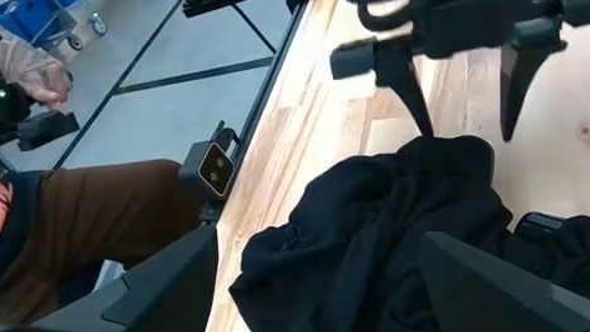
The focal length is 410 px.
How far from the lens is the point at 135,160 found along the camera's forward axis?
1.940 metres

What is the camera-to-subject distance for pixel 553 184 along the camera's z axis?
11.60 inches

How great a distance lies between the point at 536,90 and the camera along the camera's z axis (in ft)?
1.166

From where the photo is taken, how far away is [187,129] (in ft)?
6.330

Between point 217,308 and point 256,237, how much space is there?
0.234 ft

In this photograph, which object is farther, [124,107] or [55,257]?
[124,107]

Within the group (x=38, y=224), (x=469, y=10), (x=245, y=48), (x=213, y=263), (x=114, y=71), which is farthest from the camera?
(x=114, y=71)

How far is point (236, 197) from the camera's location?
41.7 centimetres

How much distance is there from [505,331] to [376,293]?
0.586 feet

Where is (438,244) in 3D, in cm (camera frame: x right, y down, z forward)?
(3.5, 1.9, 9.8)

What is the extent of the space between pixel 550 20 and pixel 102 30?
3797mm

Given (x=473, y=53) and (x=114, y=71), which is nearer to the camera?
(x=473, y=53)

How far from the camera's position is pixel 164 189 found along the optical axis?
821 mm

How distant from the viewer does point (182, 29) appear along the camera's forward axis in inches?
107.95

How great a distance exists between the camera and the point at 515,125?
310mm

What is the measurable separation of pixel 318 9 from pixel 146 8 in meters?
3.252

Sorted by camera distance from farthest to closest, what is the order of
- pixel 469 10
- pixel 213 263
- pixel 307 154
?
1. pixel 307 154
2. pixel 469 10
3. pixel 213 263

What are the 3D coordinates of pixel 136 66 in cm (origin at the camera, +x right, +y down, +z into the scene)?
(-106.1, -66.2, 267.9)

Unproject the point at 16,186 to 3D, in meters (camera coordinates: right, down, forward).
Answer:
(-0.544, 0.040, 0.767)

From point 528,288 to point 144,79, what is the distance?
2682 millimetres

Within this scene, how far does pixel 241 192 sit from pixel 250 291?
0.400ft

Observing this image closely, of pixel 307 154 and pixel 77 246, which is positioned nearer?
pixel 307 154

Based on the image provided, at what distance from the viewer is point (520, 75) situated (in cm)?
28.5
